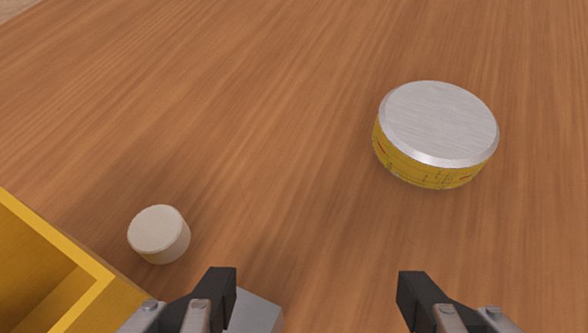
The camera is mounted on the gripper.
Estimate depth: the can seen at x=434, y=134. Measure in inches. 8.7 inches.
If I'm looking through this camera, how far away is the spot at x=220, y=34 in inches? 13.8 inches.
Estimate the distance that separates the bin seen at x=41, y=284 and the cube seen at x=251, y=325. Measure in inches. 5.1 inches.
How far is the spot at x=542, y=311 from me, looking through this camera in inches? 7.3 inches.
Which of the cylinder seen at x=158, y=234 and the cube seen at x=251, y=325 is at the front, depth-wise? The cube.
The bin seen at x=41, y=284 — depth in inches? 7.4 inches.
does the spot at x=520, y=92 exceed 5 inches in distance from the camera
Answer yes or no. Yes.
